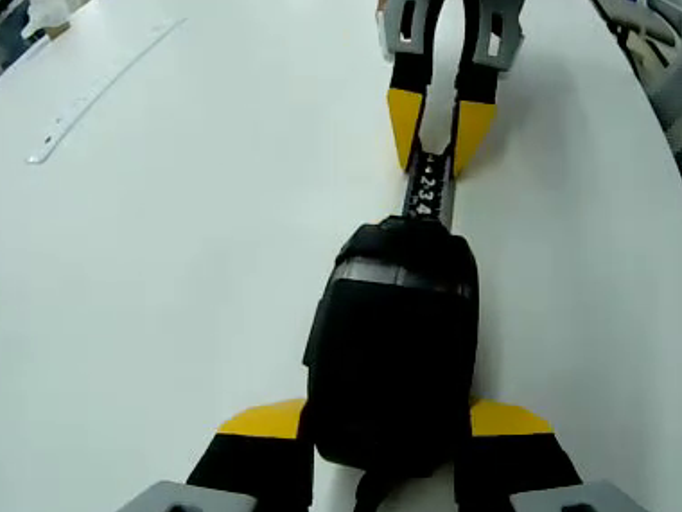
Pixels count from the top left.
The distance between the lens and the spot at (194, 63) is 0.34 m.
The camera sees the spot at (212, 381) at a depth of 0.17 m.
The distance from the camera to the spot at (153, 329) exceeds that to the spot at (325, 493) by 0.05 m.
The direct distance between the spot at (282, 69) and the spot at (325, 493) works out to 0.32 m.
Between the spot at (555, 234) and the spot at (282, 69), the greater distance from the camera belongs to the spot at (282, 69).
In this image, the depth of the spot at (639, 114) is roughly 0.24 m.
